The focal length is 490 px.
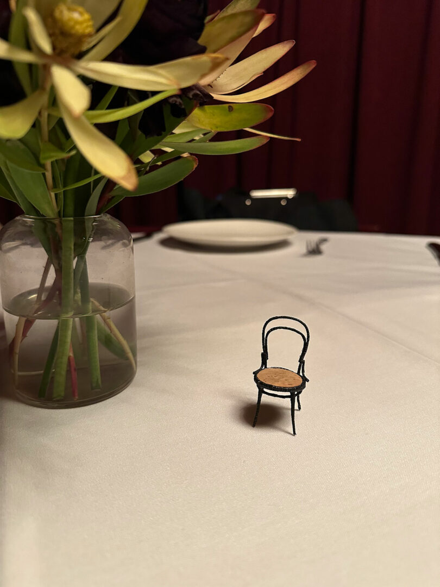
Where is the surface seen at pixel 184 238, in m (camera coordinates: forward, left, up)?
(1.00, 0.07, 0.11)

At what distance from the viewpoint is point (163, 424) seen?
0.39 m

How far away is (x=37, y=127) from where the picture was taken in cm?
32

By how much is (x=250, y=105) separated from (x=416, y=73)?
7.52ft

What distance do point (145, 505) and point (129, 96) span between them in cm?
28

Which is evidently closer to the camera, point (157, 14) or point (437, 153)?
point (157, 14)

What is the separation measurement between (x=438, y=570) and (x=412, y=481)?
74 millimetres

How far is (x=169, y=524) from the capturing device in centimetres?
28

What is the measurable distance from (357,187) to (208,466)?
7.59 ft

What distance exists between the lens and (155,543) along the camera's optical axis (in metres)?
0.27

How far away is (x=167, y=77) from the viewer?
10.7 inches

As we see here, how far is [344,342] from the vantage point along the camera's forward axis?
56 centimetres

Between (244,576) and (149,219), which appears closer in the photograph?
(244,576)

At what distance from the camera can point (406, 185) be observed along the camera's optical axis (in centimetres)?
243

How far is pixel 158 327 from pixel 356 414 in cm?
28

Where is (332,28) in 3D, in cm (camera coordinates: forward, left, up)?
(231, -53, 125)

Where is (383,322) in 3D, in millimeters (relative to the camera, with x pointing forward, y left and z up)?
(628, -210, -37)

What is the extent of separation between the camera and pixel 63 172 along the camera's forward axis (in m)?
0.37

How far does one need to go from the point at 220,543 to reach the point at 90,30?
292mm

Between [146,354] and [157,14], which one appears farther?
[146,354]

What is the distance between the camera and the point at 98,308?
407 mm

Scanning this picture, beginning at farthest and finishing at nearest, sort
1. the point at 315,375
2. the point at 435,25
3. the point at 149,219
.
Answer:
1. the point at 149,219
2. the point at 435,25
3. the point at 315,375

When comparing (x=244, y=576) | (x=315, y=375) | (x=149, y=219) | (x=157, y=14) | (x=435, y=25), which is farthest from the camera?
(x=149, y=219)
